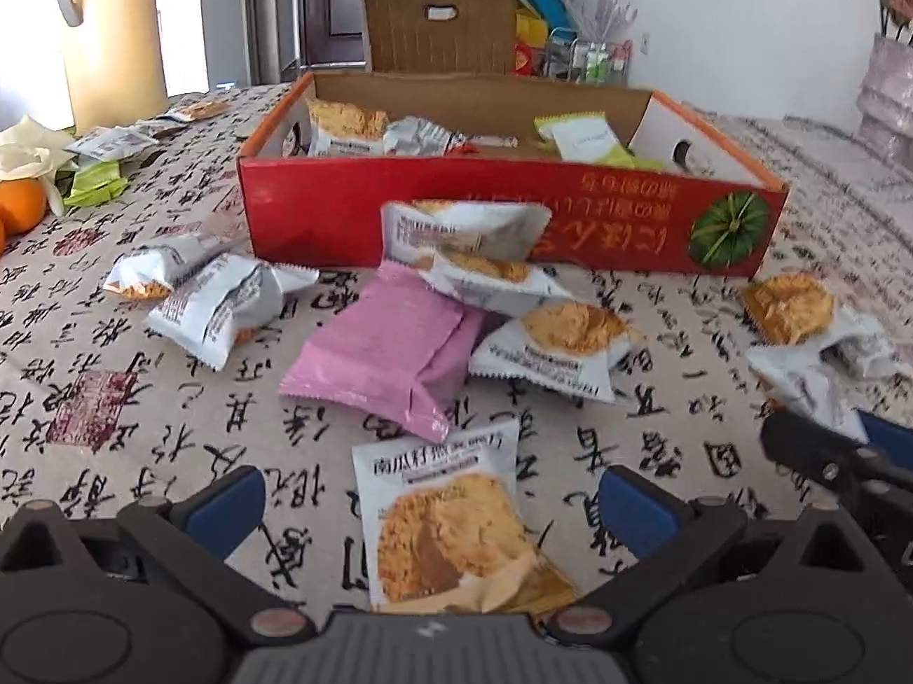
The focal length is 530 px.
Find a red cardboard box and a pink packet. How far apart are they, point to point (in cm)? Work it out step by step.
Red cardboard box: at (310, 208), depth ≈ 26.6 cm
Pink packet: at (392, 357), depth ≈ 20.7 cm
Offset across the image ≈ 9.1 cm
Depth offset = 26.6 - 20.7 = 5.9 cm
Distance = sqrt(offset across the image^2 + depth offset^2) = sqrt(9.1^2 + 5.9^2) = 10.8 cm
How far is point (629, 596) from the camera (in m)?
0.063
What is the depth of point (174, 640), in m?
0.050
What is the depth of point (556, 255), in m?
0.295
